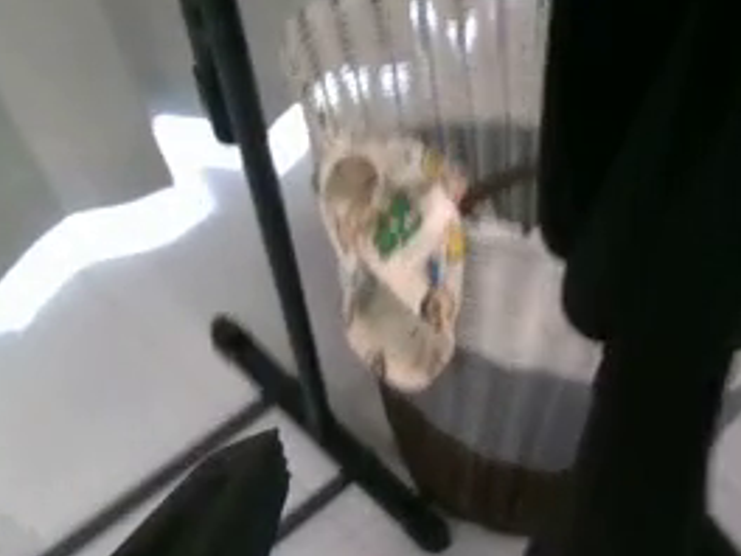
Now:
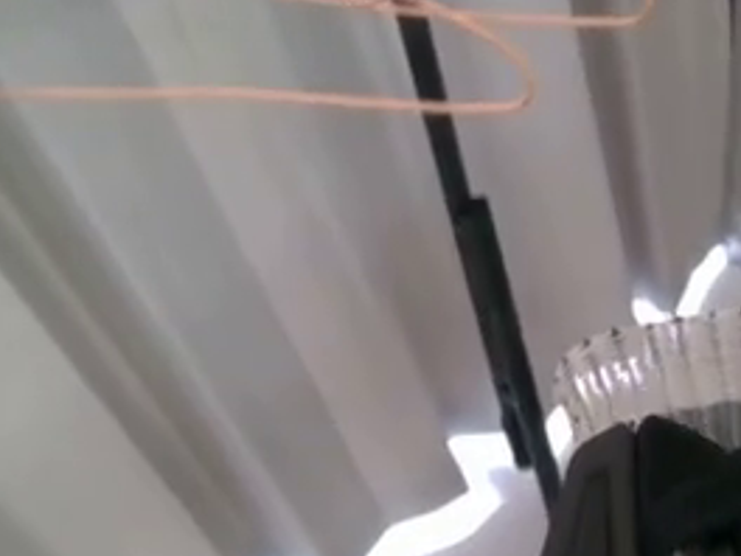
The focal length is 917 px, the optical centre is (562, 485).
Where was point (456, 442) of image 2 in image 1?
[161, 123]
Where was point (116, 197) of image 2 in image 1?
out of view
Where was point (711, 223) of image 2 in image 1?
out of view
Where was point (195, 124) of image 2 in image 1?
out of view
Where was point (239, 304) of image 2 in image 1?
out of view
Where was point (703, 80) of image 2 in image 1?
out of view
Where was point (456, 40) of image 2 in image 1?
out of view
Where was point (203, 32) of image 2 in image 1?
out of view
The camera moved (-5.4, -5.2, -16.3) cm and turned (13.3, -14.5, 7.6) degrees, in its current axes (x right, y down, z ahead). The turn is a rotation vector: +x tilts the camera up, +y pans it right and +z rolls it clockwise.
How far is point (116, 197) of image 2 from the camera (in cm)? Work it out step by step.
Same point in image 1: out of view, so can't triangulate
Depth: about 93.3 cm
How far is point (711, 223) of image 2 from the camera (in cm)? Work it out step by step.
Same point in image 1: out of view, so can't triangulate
Depth: about 171.3 cm
